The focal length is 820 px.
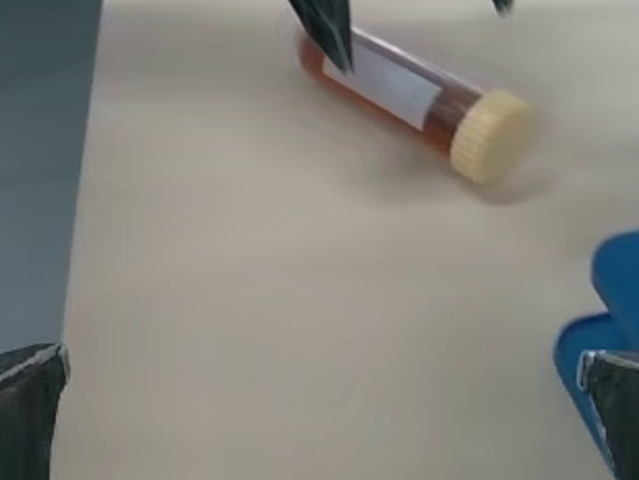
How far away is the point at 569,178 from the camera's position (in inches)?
12.21

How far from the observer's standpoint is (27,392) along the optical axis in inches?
3.25

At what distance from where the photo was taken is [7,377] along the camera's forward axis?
0.078 m

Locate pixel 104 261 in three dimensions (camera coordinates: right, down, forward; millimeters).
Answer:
(-77, 8, 290)

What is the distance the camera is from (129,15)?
40.4cm

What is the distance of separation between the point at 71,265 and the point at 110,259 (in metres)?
0.014

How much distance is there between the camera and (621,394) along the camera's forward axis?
94mm

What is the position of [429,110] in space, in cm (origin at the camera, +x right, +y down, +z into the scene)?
(3.9, -4.7, 30.3)

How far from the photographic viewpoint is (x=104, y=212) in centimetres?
30.7

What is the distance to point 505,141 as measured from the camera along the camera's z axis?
0.988ft

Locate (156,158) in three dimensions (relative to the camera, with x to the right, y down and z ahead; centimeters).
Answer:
(-6.6, -3.3, 32.8)

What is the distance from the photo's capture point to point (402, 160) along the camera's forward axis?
321mm

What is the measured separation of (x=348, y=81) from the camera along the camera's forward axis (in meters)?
0.329
